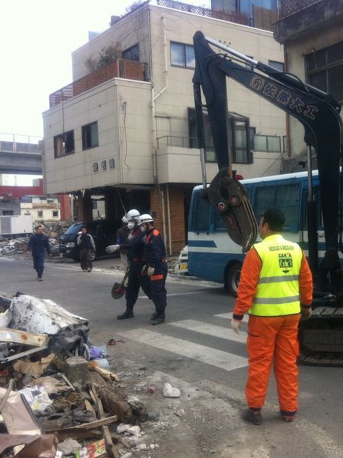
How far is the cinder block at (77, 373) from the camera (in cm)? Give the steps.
Edge pixels: (76, 356), (76, 385)
Physical size ≈ 29.7 cm
Apparent size = 385 - 356 = 29 px
Focal length ≈ 540 px
Distance from the camera = focal length · physical size / apparent size = 540 · 29.7 / 29 = 553.0 cm
